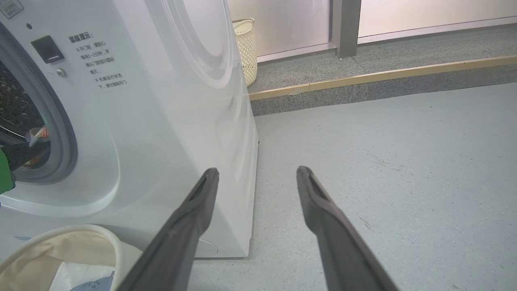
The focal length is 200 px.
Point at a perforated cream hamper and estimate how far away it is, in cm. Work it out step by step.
Position in the image: (245, 48)
Endpoints: (242, 19), (256, 78)
Size in pixels = sqrt((256 - 242)**2 + (78 - 19)**2) = 61 px
Physical size ~ 25.5 cm
Distance = focal length * physical size / size in pixels = 200 * 25.5 / 61 = 83.6 cm
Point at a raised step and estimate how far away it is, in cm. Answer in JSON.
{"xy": [363, 76], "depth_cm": 83.1}
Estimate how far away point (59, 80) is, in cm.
20.4
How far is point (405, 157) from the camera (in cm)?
60.9
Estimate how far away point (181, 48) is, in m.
0.242
